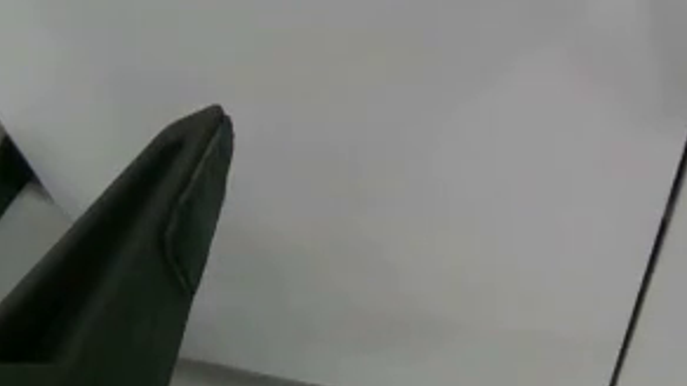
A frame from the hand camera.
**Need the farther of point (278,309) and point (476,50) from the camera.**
Point (278,309).

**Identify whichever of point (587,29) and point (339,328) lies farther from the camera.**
Point (339,328).

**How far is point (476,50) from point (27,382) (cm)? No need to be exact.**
Approximately 27 cm.

